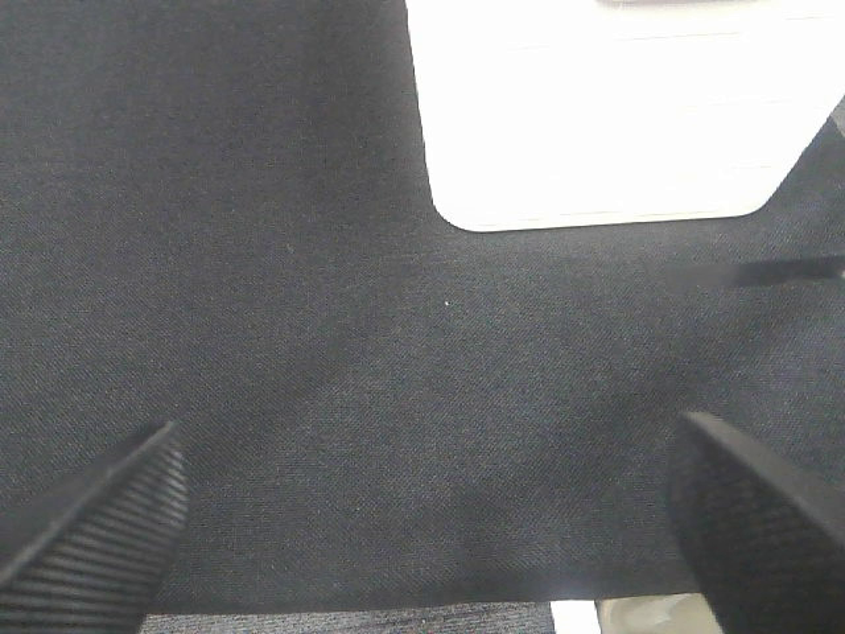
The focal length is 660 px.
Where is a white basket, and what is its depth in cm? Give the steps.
Position in the image: (608, 118)
Endpoints: (420, 116), (828, 116)
Size in the image = 828 − 420 = 408 px
True size ≈ 21.1 cm
Distance from the camera = focal length × true size / size in the image = 660 × 21.1 / 408 = 34.1 cm
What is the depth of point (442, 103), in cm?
33.7
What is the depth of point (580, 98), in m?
0.329
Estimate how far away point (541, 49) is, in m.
0.301
